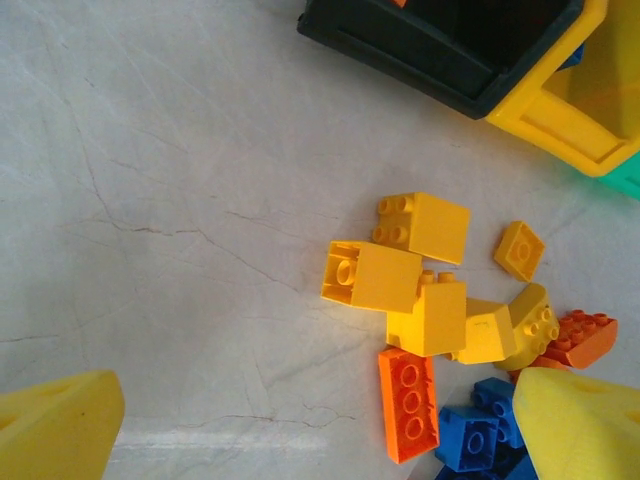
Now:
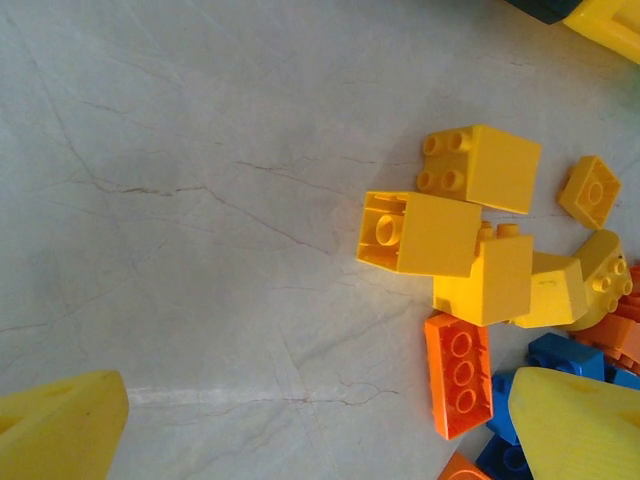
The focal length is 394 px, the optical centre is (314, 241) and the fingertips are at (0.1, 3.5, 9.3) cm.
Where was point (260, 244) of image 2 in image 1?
[241, 279]
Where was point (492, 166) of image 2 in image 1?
[430, 225]
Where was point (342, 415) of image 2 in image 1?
[304, 436]
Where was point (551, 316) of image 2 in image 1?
[486, 353]
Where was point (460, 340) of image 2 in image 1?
[409, 372]
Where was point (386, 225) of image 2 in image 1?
[345, 268]
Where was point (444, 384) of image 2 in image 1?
[394, 410]
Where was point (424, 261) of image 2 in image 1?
[374, 298]
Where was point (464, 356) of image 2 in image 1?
[412, 386]
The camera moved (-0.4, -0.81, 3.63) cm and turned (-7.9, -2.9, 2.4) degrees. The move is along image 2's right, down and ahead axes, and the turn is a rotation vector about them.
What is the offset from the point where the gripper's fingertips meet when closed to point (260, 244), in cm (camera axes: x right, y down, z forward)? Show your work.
Match in image 1: (241, 279)
Lens distortion: small
Without the rotation = (241, 279) rotated by (7.9, 2.9, -2.4) degrees = (262, 227)
Disparity in y = 227 - 244 = -17 px
Pixels from centre = 227 - 241 = -14 px
Depth = (focal length × move down - pixels from centre × move ahead) / disparity = (394 × (-0.81) - (-14) × 3.63) / (-17) = (-319.14 - (-50.82)) / (-17) = -268.32 / (-17) = 15.8 cm
Right of the camera = (x - centre x) × depth / focal length = (260 - 314) × 15.8 / 394 = -2.2 cm
Down from the camera = (y - centre y) × depth / focal length = (244 - 241) × 15.8 / 394 = 0.1 cm
Offset = (right, down, depth) - fingertips = (-2.2, 0.1, 15.8) - (0.1, 3.5, 9.3) = (-2.3, -3.4, 6.5) cm
Between the fingers? no
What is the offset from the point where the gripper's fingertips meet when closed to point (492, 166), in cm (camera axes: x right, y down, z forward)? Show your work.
Match in image 1: (430, 225)
Lens distortion: small
Without the rotation = (430, 225) rotated by (7.9, 2.9, -2.4) degrees = (452, 164)
Disparity in x = 452 - 492 = -40 px
Pixels from centre = 452 - 314 = 138 px
Depth = (focal length × move right - pixels from centre × move ahead) / disparity = (394 × (-0.4) - 138 × 3.63) / (-40) = (-157.6 - 500.94) / (-40) = -658.54 / (-40) = 16.5 cm
Right of the camera = (x - centre x) × depth / focal length = (492 - 314) × 16.5 / 394 = 7.5 cm
Down from the camera = (y - centre y) × depth / focal length = (166 - 241) × 16.5 / 394 = -3.1 cm
Offset = (right, down, depth) - fingertips = (7.5, -3.1, 16.5) - (0.1, 3.5, 9.3) = (7.4, -6.6, 7.2) cm
Between the fingers? no
